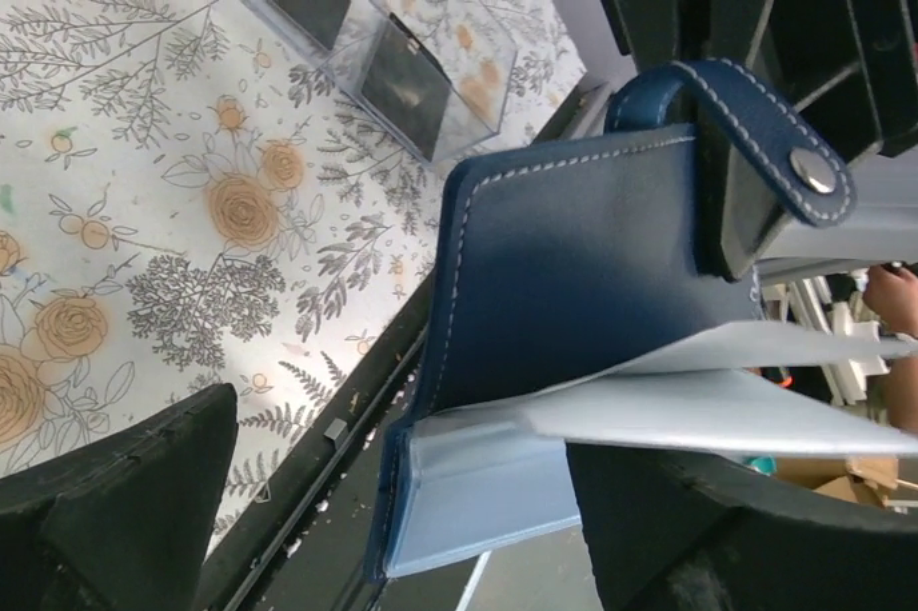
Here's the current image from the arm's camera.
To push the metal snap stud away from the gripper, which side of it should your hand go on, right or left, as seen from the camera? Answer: left
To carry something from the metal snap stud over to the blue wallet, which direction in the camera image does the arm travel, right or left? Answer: left
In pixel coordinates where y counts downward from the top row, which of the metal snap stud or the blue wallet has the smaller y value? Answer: the metal snap stud
